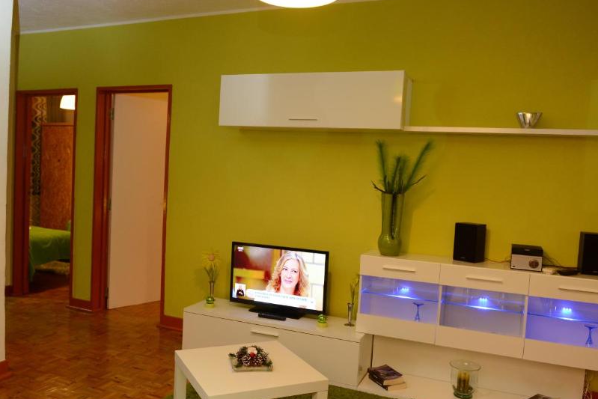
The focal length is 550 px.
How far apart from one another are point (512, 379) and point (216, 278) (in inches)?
90.1

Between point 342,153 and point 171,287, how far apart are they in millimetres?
1933

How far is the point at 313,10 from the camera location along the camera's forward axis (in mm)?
4203

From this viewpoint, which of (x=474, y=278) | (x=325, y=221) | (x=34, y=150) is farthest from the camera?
(x=34, y=150)

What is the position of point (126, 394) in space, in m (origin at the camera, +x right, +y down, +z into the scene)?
(-1.08, 1.22, 3.38)

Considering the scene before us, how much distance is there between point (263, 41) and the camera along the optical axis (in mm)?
4370

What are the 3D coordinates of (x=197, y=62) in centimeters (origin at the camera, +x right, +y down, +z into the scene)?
(-85, -115, 461)

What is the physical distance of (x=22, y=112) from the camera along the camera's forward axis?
5461mm

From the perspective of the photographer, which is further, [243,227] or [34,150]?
[34,150]

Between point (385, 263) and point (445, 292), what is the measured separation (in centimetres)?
43

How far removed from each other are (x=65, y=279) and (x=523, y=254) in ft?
16.5

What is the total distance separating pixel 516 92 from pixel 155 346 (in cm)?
323

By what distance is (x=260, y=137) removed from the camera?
441cm

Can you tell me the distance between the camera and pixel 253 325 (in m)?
3.90

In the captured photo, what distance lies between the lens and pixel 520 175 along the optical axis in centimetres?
371

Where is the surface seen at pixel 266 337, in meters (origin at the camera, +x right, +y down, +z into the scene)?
(-0.23, 0.97, 3.87)

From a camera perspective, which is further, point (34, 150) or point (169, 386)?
point (34, 150)

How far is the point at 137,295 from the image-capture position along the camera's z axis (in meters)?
5.47

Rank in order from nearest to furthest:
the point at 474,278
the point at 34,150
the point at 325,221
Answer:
the point at 474,278, the point at 325,221, the point at 34,150

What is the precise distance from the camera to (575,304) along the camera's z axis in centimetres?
346

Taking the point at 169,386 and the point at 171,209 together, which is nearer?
the point at 169,386

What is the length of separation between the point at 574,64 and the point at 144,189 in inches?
152

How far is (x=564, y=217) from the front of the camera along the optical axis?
3.63 meters
